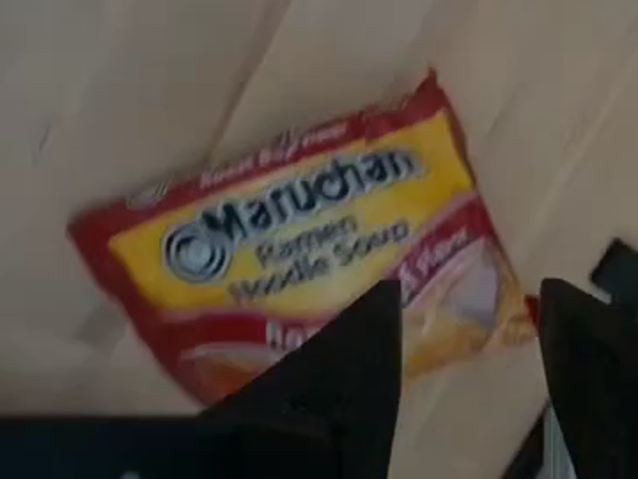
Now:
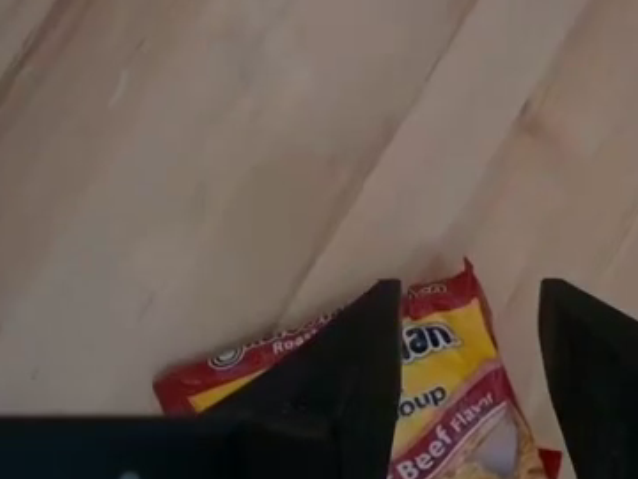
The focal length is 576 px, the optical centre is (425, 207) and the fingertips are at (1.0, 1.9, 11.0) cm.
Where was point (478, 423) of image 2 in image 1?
[450, 263]
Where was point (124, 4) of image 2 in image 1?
out of view
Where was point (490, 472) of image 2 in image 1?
[466, 318]
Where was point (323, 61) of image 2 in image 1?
out of view
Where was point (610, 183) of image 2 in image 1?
out of view
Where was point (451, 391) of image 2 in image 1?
[415, 226]
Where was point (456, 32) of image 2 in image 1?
out of view
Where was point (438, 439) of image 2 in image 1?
[402, 280]
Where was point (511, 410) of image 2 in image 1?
[490, 250]
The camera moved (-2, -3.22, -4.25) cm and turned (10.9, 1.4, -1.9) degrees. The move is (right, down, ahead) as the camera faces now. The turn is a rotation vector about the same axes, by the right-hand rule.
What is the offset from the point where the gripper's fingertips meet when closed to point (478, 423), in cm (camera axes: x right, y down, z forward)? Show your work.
In image 1: (450, 263)
Lens distortion: small
Corrected for the turn = (450, 263) rotated by (-10.9, -1.4, 1.9) degrees = (433, 378)
Parallax in x = 433 - 478 = -45 px
Pixels from centre = 433 - 425 = 8 px
Depth = (focal length × move right - pixels from centre × move ahead) / parallax = (576 × (-2) - 8 × (-4.25)) / (-45) = (-1152 - (-34)) / (-45) = -1118 / (-45) = 24.8 cm
Right of the camera = (x - centre x) × depth / focal length = (478 - 425) × 24.8 / 576 = 2.3 cm
Down from the camera = (y - centre y) × depth / focal length = (423 - 207) × 24.8 / 576 = 9.3 cm
Offset = (right, down, depth) - fingertips = (2.3, 9.3, 24.8) - (1.0, 1.9, 11.0) = (1.3, 7.4, 13.8) cm
Between the fingers? no
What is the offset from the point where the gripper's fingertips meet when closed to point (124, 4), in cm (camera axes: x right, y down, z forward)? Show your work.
In image 1: out of view, so can't triangulate
Depth ≈ 21.8 cm
Right of the camera ≈ -11.5 cm
Down from the camera ≈ -7.8 cm
Offset = (right, down, depth) - fingertips = (-11.5, -7.8, 21.8) - (1.0, 1.9, 11.0) = (-12.5, -9.7, 10.8) cm
Between the fingers? no
